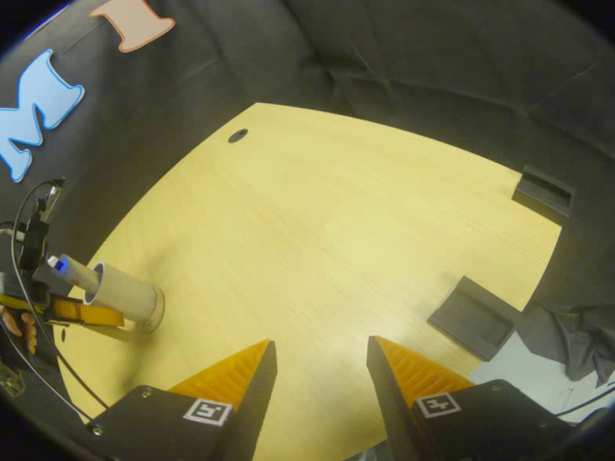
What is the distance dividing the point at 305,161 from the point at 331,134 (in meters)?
0.069

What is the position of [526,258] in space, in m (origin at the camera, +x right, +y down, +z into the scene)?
(0.173, 0.024, 0.143)

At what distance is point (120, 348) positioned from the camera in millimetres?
289

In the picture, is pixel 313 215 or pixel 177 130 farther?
pixel 177 130

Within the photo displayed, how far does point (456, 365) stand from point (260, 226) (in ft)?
0.837

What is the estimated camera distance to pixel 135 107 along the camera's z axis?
1.428 ft

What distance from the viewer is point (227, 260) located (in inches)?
11.29

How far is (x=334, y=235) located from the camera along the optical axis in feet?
0.789

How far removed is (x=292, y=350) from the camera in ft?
0.621

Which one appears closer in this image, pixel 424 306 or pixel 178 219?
pixel 424 306

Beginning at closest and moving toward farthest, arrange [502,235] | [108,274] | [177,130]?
[502,235] → [108,274] → [177,130]

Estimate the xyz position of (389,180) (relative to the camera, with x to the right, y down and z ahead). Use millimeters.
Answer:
(86, -60, 251)

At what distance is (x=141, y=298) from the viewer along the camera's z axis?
0.274 meters

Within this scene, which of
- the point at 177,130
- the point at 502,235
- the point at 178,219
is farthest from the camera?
the point at 177,130

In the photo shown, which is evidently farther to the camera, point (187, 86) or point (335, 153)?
point (187, 86)

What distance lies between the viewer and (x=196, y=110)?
0.544 metres

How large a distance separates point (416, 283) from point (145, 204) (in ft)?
2.001

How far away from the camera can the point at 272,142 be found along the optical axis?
0.410m

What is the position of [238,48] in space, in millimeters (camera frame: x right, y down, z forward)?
(-184, -541, 478)

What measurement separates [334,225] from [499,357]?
0.653 feet

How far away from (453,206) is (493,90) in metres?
0.299

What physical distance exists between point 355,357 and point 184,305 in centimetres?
21.9

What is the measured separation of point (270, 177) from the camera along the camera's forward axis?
34.8 cm
